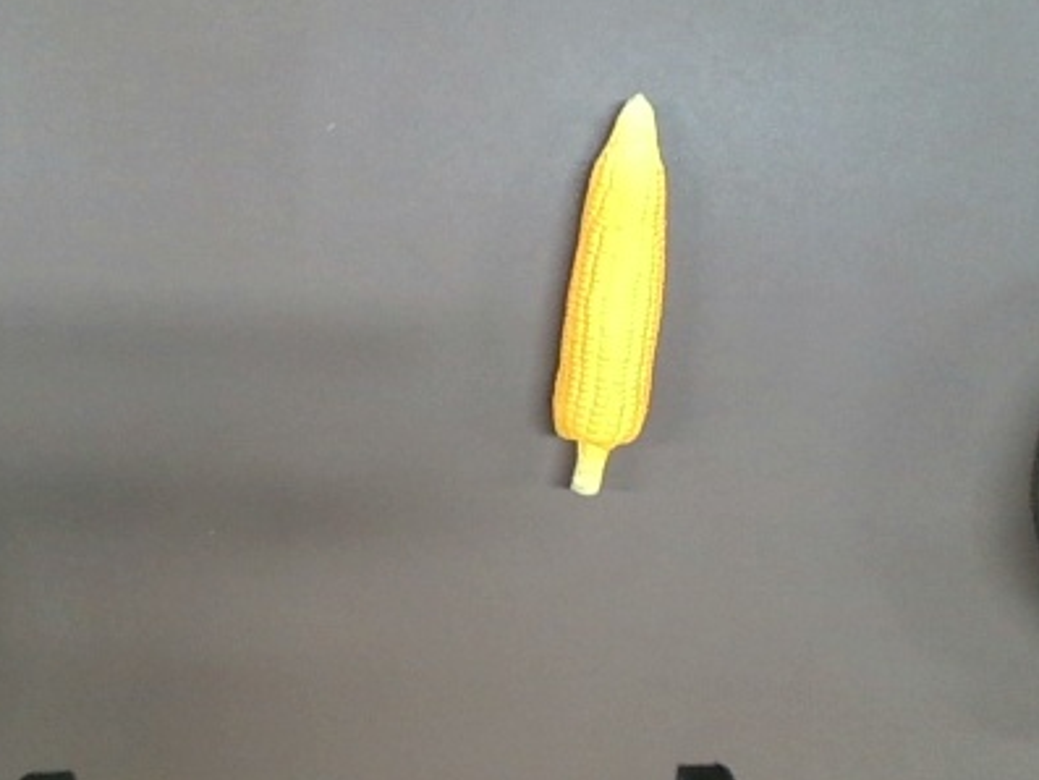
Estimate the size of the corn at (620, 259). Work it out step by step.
Physical size ~ 20.7 cm
Opposite edges: (587, 492), (643, 99)
Size in the image = sqrt((643 - 587)**2 + (492 - 99)**2) = 397 px
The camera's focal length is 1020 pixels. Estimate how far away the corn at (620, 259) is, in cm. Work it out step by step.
Distance = focal length * physical size / size in the image = 1020 * 20.7 / 397 = 53.2 cm
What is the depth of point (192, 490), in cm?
58.6
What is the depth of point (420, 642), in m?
0.599
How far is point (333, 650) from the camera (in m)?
0.603
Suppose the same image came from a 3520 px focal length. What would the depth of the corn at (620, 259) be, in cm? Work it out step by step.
Distance = focal length * physical size / size in the image = 3520 * 20.7 / 397 = 183.5 cm
